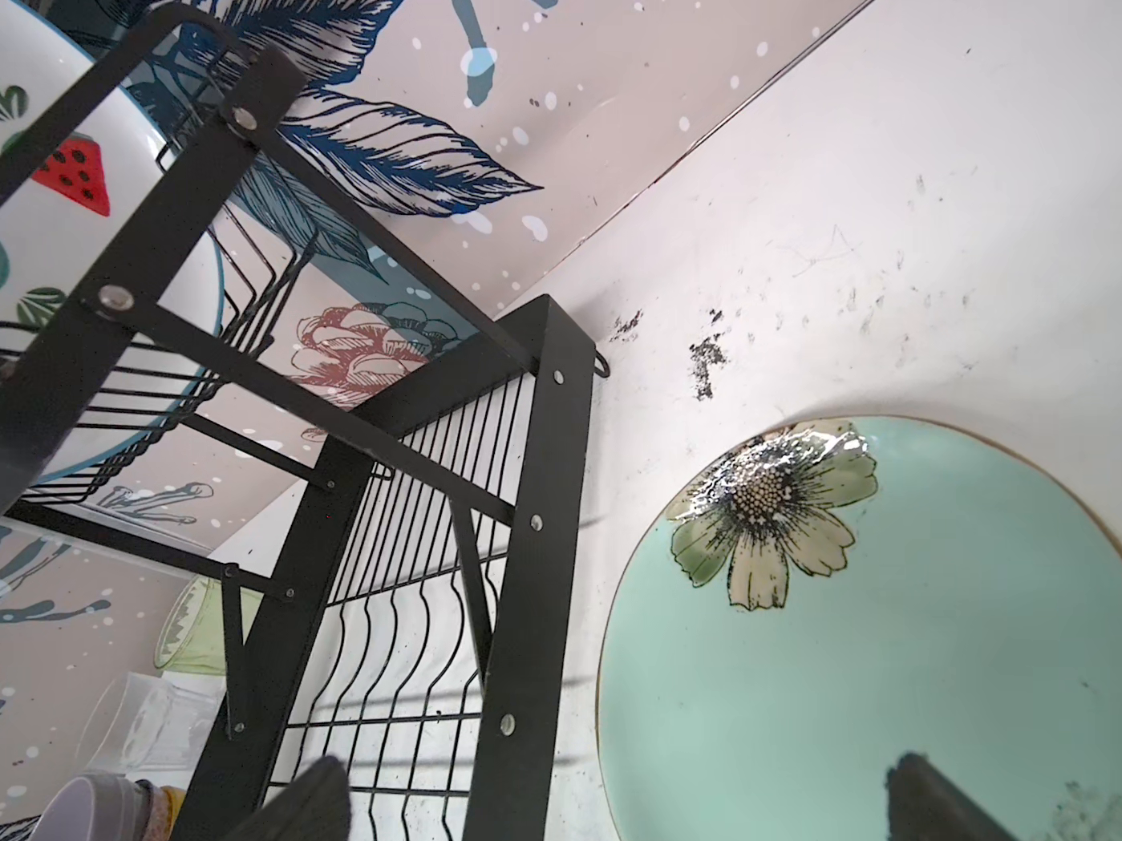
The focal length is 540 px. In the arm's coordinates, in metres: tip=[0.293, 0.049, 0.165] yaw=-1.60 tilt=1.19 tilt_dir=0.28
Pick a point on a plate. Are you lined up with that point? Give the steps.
Plate: at (876, 596)
Spot straight below the gripper: (865, 830)
Gap right in the image ~ 0.025 m
Gap up in the image ~ 0.075 m
Image right, in the arm's axes = (cos(yaw), sin(yaw)) = (cos(-1.60), sin(-1.60)) = (-0.029, -1.000)
Image up, in the arm's axes = (-sin(yaw), cos(yaw)) = (1.000, -0.029)
Move = gap right * image right + gap up * image up = 0.025 * (-0.029, -1.000) + 0.075 * (1.000, -0.029) = (0.074, -0.027) m
New position = tip + move = (0.293, 0.049) + (0.074, -0.027) = (0.367, 0.022) m
Length of the move = sqrt(0.074**2 + (-0.027)**2) = 0.079 m
Lined up (within 0.02 m)? 0.079 >= 0.02, so no
